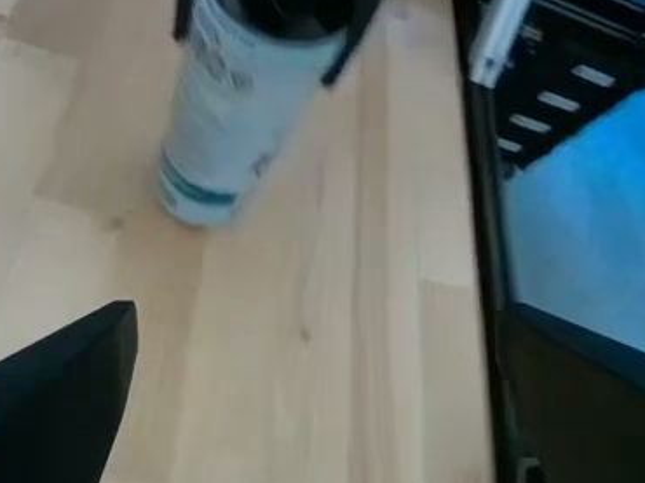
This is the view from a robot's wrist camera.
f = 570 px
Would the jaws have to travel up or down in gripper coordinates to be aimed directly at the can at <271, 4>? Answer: Up.
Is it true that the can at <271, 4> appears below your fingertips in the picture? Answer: No.
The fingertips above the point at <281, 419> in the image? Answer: Yes.
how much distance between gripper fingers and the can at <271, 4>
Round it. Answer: 13 centimetres.
